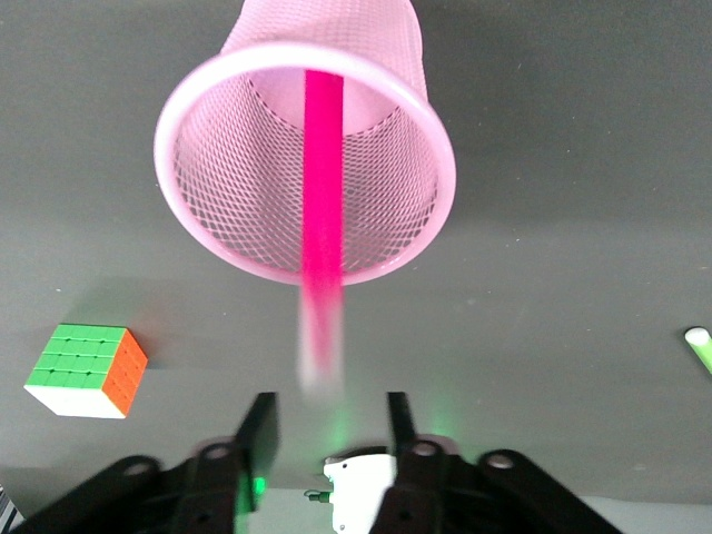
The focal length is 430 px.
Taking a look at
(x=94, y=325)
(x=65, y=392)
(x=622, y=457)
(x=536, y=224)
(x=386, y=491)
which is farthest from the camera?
(x=622, y=457)

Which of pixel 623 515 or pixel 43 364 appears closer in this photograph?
pixel 43 364

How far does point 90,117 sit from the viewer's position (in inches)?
8.68

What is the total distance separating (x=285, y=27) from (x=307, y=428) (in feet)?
1.68

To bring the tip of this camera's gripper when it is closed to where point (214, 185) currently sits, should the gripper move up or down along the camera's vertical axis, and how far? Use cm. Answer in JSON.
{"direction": "up", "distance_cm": 9.4}

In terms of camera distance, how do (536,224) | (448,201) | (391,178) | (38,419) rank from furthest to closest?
1. (38,419)
2. (536,224)
3. (391,178)
4. (448,201)

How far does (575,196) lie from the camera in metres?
0.25

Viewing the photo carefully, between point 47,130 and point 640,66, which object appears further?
point 47,130

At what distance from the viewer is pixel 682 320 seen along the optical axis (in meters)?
0.34

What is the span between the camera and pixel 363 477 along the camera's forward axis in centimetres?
58.4

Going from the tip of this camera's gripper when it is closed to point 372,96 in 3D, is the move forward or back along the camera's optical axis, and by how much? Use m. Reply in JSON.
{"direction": "forward", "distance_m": 0.039}

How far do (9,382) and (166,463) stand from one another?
0.30m

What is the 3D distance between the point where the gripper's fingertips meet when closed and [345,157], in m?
0.13

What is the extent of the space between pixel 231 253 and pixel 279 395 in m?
0.35

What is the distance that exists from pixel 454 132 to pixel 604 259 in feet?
0.49

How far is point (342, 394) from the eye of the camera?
467mm

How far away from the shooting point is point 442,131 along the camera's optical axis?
0.373 feet

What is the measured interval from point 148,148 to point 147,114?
0.070 ft

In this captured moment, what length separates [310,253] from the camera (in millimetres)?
140

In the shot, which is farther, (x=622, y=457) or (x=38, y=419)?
(x=622, y=457)

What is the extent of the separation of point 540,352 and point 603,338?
0.05 meters

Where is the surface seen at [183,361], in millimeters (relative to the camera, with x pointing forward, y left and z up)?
(421, 173, -88)

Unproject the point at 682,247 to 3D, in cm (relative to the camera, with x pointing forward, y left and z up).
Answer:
(28.0, -21.2, 1.6)

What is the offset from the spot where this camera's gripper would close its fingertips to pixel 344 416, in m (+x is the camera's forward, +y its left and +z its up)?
(0.353, 0.008, -0.112)

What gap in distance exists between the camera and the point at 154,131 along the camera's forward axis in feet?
0.74

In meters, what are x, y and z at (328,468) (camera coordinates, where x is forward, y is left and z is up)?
(0.626, 0.045, -0.287)

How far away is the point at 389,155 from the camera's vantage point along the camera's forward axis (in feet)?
0.63
